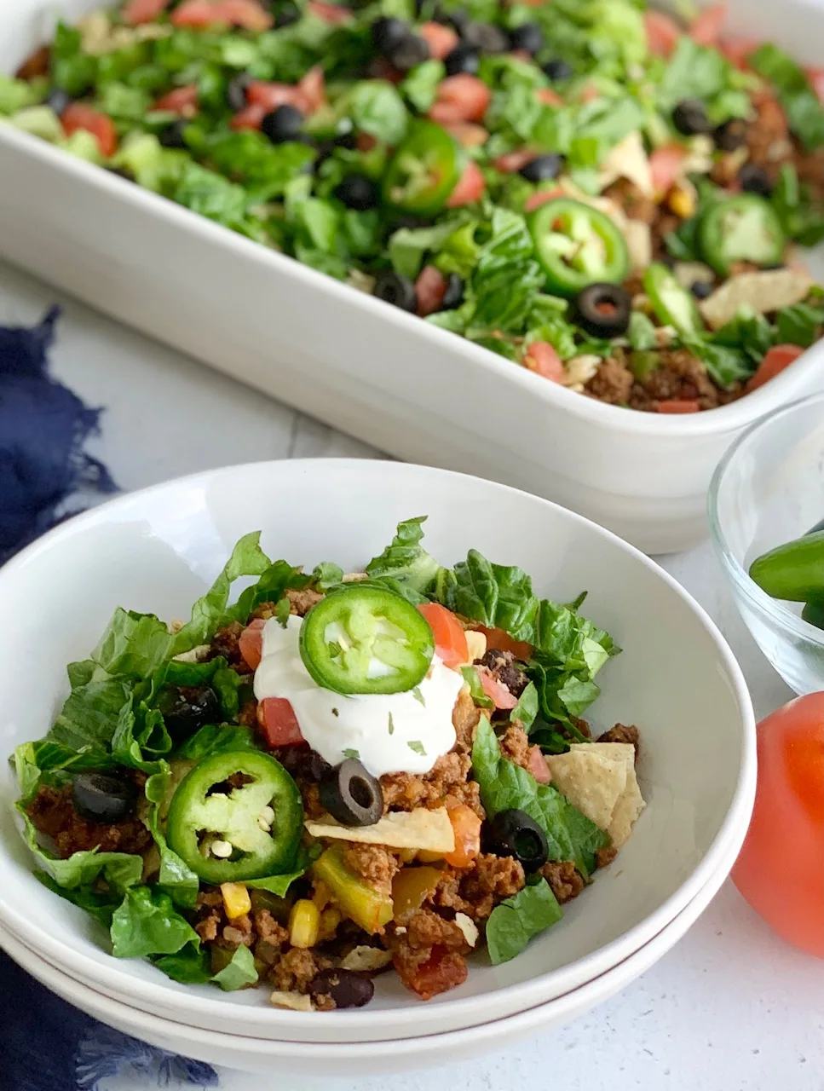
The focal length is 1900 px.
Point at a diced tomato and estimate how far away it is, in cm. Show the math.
Position in the image: (432, 972)
Opposite edges: (400, 977), (466, 969)
Size in pixels = √((466 - 400)² + (977 - 969)²) = 66 px
Actual size ≈ 1.4 cm
Depth = focal length · actual size / size in pixels = 1900 · 1.4 / 66 = 40.3 cm
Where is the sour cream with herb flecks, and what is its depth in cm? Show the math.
Position in the image: (361, 713)
Opposite edges: (256, 670), (453, 744)
Size in pixels = √((453 - 256)² + (744 - 670)²) = 210 px
Actual size ≈ 4.7 cm
Depth = focal length · actual size / size in pixels = 1900 · 4.7 / 210 = 42.5 cm
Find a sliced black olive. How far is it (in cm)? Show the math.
Position in the image: (515, 838)
Opposite edges: (486, 821), (547, 857)
Size in pixels = √((547 - 486)² + (857 - 821)²) = 71 px
Actual size ≈ 1.6 cm
Depth = focal length · actual size / size in pixels = 1900 · 1.6 / 71 = 42.8 cm
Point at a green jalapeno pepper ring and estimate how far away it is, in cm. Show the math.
Position in the image: (236, 818)
Opposite edges: (168, 841), (299, 798)
Size in pixels = √((299 - 168)² + (841 - 798)²) = 138 px
Actual size ≈ 3.0 cm
Depth = focal length · actual size / size in pixels = 1900 · 3.0 / 138 = 41.3 cm
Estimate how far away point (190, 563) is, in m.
0.496
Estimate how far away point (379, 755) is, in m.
0.423
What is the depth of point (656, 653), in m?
0.473
